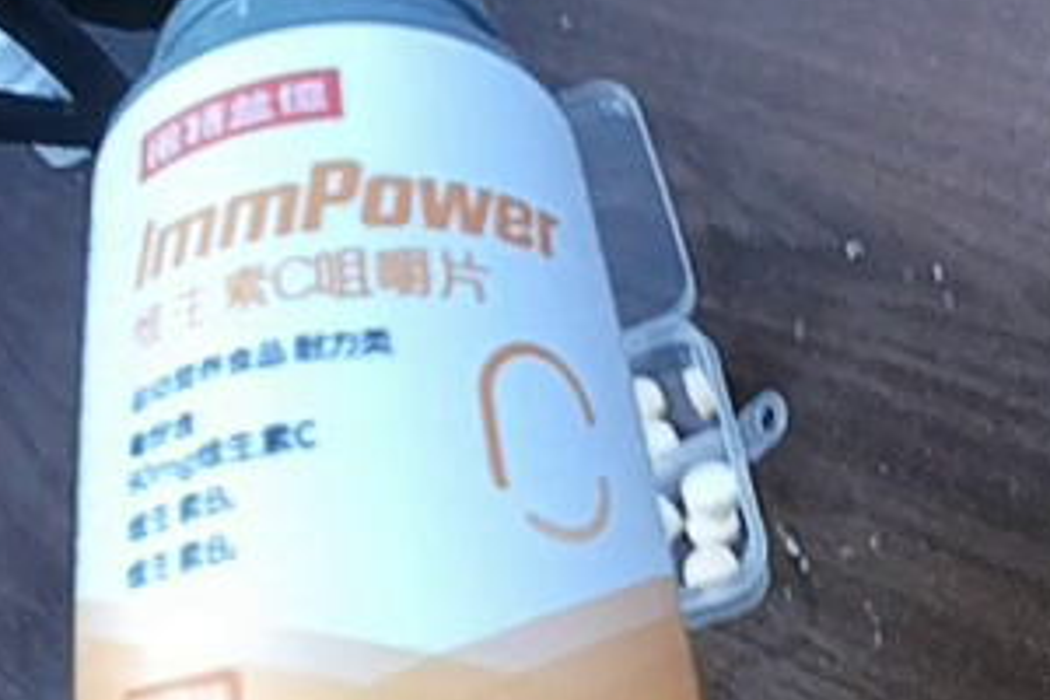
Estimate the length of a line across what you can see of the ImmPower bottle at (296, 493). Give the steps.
Actual size: about 4.6 cm
Endpoints: (79, 518), (646, 455)
Size in pixels = sqrt((646 - 79)^2 + (518 - 455)^2) = 570 px
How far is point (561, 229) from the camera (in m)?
0.103
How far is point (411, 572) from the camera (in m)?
0.077
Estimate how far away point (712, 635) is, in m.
0.222
